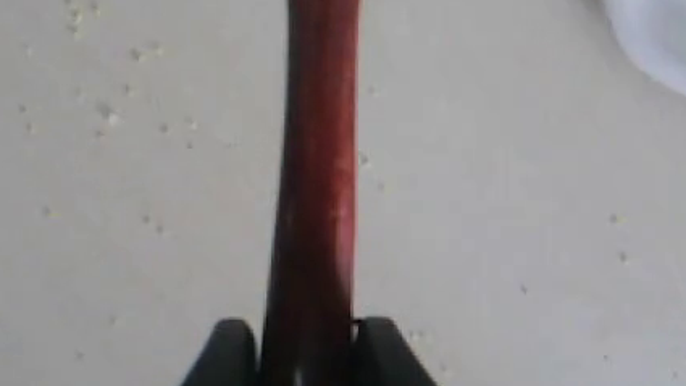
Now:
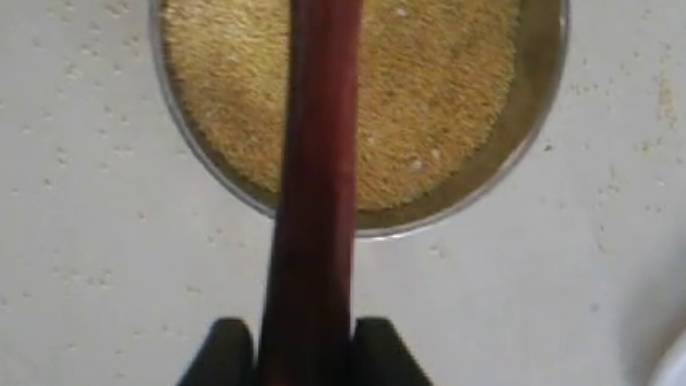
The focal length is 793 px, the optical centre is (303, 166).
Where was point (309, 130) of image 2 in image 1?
moved
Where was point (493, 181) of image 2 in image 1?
out of view
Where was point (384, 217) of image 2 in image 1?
out of view
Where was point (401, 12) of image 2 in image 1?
out of view
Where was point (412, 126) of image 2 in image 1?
out of view
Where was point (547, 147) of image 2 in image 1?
out of view
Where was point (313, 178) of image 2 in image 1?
moved
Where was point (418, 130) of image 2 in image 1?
out of view
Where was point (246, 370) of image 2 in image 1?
on the gripper
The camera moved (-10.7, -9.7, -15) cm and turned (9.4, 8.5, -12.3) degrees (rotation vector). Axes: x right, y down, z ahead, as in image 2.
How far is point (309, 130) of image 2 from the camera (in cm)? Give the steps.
Same point in image 1: it moved, so can't triangulate
Estimated depth ≈ 10.6 cm
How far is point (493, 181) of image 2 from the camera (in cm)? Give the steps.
Same point in image 1: out of view, so can't triangulate
Estimated depth ≈ 26.9 cm
